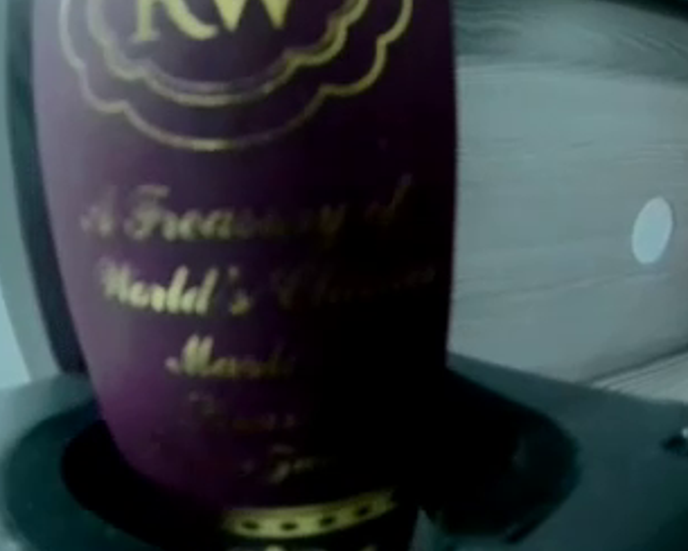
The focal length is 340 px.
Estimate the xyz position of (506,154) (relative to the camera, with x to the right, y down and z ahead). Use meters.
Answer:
(0.095, -0.065, 0.179)

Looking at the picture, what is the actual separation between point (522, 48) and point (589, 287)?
167 millimetres

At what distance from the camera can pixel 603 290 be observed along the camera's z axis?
224 mm

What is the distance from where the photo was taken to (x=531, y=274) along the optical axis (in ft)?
0.691

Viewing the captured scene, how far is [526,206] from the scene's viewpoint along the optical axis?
193 mm

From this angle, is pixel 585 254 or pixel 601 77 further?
pixel 585 254

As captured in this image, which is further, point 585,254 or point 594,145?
point 585,254

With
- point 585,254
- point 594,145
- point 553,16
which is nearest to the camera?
point 553,16

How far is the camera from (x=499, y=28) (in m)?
0.150

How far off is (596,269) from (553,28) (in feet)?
0.529

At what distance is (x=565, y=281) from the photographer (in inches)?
8.51

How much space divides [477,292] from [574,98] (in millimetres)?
133

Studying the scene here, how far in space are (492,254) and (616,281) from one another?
0.372ft

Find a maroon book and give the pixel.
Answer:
(249,105)

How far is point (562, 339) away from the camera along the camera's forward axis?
0.235m

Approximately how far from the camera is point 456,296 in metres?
0.210

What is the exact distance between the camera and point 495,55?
0.156 m

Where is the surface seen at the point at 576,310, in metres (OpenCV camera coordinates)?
(0.164, 0.031, 0.226)
